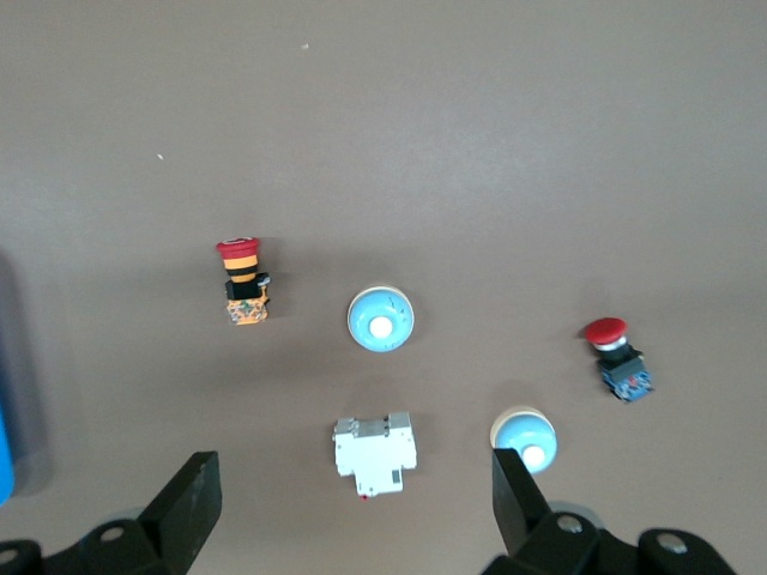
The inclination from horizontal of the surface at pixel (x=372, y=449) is 2°.
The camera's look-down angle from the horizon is 80°.
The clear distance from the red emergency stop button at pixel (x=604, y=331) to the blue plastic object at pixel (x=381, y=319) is 0.171 metres.
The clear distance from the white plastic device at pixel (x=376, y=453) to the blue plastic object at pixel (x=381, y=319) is 0.075 metres.
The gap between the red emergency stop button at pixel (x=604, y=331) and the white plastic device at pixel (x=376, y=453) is 0.190 metres.
